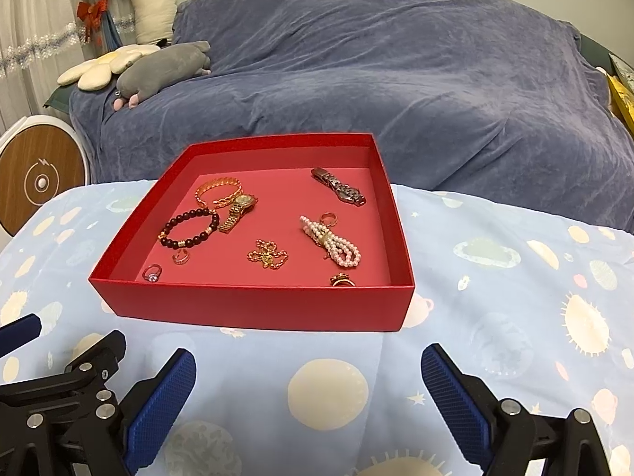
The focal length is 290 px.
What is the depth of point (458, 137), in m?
0.620
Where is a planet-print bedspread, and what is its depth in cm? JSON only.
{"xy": [309, 451], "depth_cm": 14.5}
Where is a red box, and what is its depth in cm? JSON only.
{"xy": [220, 289], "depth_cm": 17.3}
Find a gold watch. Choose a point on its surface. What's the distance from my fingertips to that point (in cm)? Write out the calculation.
Where the fingertips would meet: pixel (308, 344), depth ≈ 12.9 cm
Gold watch: pixel (243, 203), depth ≈ 29.8 cm
Ahead = object depth - fingertip depth = 29.8 - 12.9 = 16.9 cm
Right of the fingertips ≈ -6.7 cm
Down from the fingertips ≈ -10.0 cm
Total distance = √(ahead² + right² + down²) = √(16.9² + (-6.7)² + (-10.0)²) = 20.7 cm
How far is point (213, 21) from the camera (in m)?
1.008
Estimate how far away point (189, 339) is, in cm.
20.3
